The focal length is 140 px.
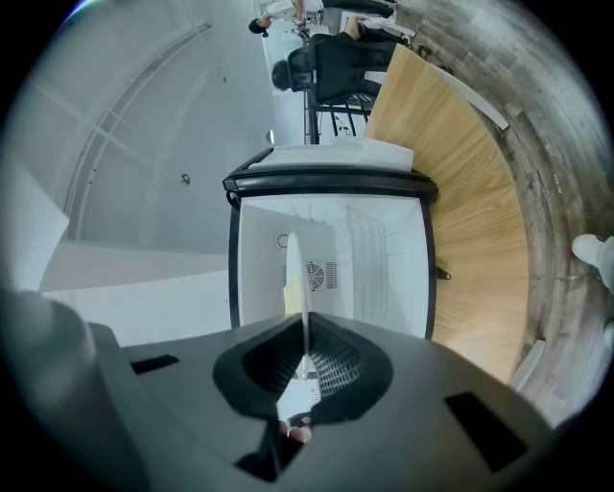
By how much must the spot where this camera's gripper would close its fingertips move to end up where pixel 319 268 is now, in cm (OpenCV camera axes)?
(5.0, 2.8, 36.3)

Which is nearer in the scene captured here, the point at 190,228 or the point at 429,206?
the point at 429,206

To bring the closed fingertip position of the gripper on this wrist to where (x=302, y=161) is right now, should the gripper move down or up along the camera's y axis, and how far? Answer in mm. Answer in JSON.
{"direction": "up", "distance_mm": 215}

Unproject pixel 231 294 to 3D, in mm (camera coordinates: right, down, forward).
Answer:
(-152, 102, 265)

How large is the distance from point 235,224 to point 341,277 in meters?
0.36

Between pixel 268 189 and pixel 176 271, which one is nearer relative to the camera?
pixel 268 189

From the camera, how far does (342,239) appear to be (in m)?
0.45

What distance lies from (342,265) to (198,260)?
141.7 cm

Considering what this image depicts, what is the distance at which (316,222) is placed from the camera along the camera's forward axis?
0.44 metres

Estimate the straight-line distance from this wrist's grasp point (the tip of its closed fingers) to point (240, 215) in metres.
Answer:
0.25

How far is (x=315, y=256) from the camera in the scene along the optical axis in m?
0.47

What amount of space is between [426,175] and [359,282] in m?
0.37

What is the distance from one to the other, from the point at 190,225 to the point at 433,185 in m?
3.22

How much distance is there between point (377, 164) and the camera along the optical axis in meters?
0.26

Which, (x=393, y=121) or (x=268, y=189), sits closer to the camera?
(x=268, y=189)

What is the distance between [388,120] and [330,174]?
437 mm

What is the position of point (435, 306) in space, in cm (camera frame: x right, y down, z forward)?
(29.4, 14.2, 25.2)

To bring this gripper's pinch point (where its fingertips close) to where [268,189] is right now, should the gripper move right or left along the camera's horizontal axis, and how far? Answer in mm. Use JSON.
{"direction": "left", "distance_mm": 74}

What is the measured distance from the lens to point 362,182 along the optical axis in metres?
0.26

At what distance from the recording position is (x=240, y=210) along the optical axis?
0.29 metres

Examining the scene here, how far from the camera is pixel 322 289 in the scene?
1.514 ft

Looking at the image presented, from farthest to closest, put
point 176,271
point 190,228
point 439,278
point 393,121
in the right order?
point 190,228 → point 176,271 → point 393,121 → point 439,278

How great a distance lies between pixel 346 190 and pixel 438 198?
0.776ft

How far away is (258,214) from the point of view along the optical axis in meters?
0.33

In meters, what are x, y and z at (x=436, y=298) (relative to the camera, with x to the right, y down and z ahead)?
(0.296, 0.125, 0.254)

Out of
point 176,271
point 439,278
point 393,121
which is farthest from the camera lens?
point 176,271

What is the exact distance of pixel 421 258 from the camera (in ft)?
0.93
